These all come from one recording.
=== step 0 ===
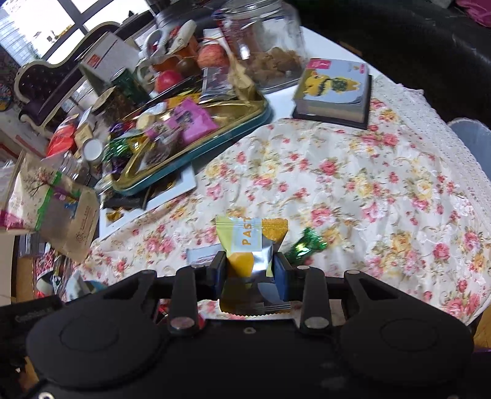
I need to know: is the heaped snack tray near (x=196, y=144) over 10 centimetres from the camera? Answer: Yes.
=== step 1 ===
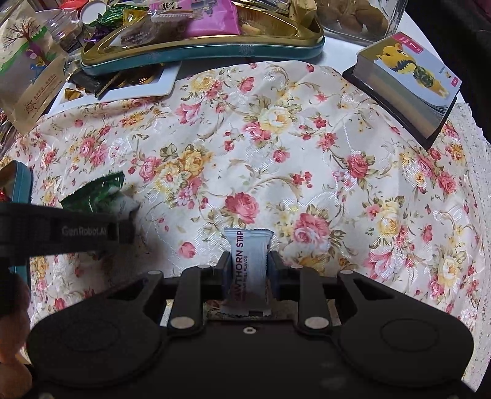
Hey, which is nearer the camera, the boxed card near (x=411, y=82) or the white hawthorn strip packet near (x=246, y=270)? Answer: The white hawthorn strip packet.
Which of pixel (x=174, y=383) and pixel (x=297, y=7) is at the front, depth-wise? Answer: Pixel (x=174, y=383).
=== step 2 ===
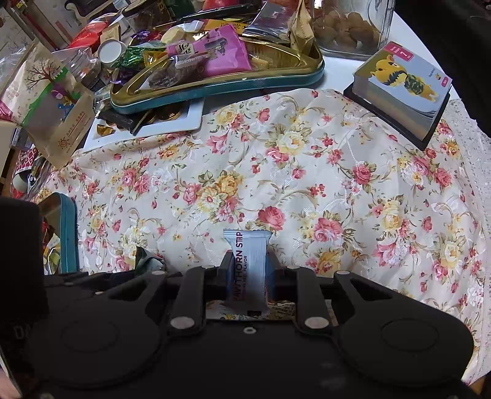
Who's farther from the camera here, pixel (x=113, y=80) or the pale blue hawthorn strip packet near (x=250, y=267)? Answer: Pixel (x=113, y=80).
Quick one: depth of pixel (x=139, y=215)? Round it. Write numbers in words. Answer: Twenty-six centimetres.
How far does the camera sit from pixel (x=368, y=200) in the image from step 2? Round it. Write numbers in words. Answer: Twenty-two centimetres.
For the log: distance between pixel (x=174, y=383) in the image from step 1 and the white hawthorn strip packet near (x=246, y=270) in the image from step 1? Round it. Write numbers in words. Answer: Ten centimetres.
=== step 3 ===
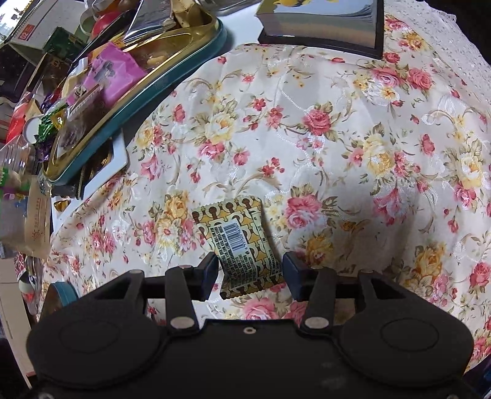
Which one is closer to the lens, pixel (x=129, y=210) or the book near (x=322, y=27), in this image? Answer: The book near (x=322, y=27).
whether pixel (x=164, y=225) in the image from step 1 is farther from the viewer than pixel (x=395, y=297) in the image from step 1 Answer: Yes.
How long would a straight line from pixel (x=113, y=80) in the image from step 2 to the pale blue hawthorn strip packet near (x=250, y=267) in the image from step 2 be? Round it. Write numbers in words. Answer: Thirty-four centimetres.
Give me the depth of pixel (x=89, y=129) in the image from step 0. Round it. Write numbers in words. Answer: Forty-nine centimetres.
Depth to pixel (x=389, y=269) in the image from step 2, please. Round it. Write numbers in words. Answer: Nineteen centimetres.
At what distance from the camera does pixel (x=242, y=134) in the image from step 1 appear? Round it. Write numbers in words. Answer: Twenty centimetres.
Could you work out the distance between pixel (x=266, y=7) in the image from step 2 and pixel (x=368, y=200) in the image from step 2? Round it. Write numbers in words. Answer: Thirty-three centimetres.
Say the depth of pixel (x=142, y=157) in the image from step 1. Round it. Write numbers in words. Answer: Twenty-one centimetres.
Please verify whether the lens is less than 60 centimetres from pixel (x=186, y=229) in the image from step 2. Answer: Yes.
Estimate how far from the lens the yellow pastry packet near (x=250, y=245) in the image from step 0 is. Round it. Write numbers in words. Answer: Thirteen centimetres.
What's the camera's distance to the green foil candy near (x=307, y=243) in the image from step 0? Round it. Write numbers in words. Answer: Twenty-seven centimetres.
